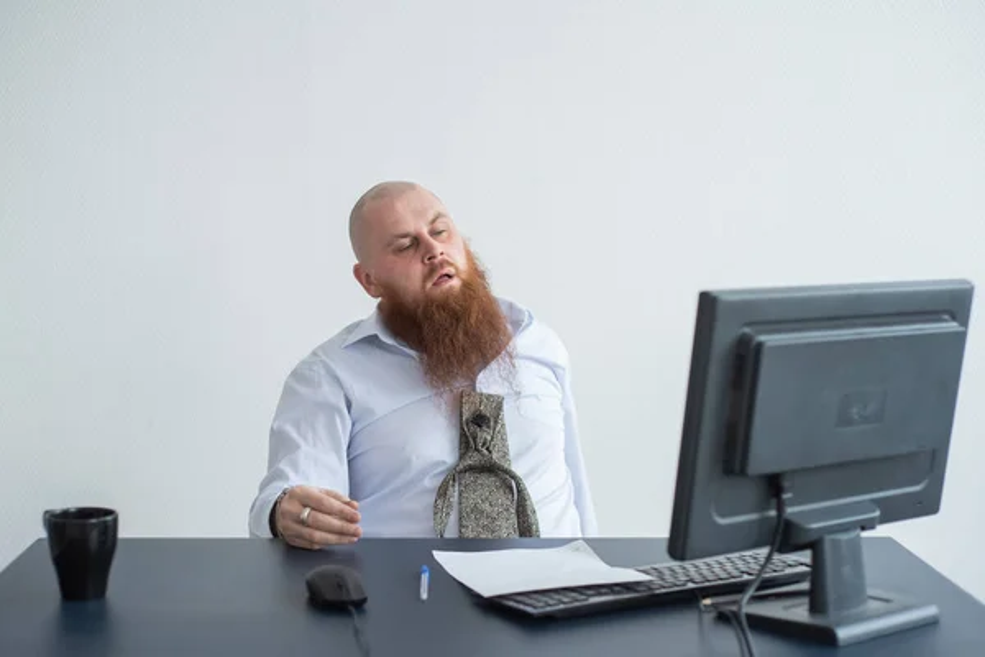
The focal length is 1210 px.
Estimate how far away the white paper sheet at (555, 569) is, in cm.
160.1
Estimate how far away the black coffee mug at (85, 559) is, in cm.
146.0
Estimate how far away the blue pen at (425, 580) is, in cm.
154.9
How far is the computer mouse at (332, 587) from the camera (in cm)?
146.8
